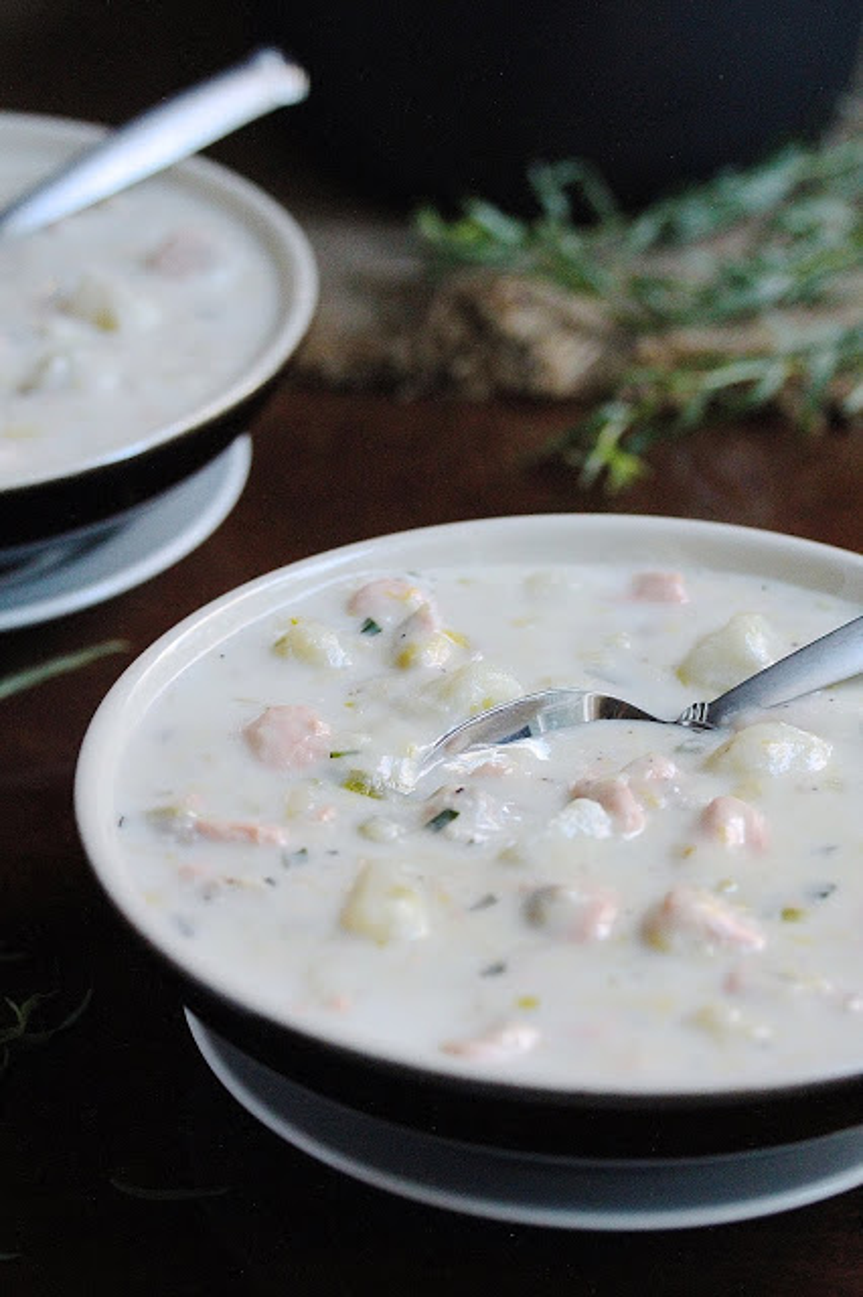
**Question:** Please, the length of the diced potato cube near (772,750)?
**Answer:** ~2.2 centimeters

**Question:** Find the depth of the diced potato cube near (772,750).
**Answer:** ~52.5 centimeters

